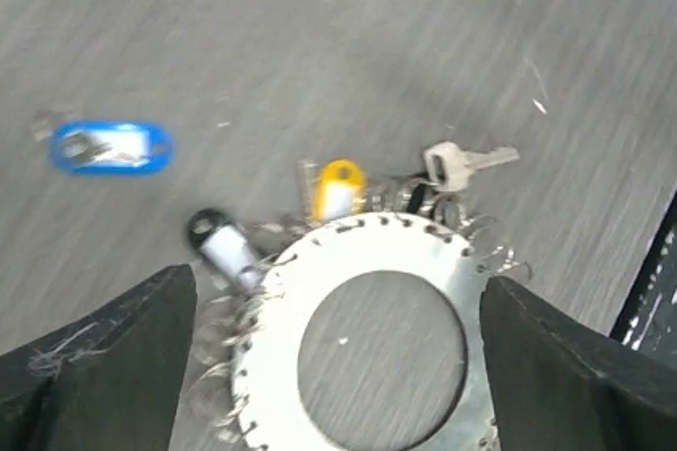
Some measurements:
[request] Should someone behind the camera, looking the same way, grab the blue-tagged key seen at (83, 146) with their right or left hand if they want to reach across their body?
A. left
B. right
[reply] B.
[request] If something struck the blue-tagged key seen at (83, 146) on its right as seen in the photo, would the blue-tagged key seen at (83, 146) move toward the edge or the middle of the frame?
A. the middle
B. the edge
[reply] B.
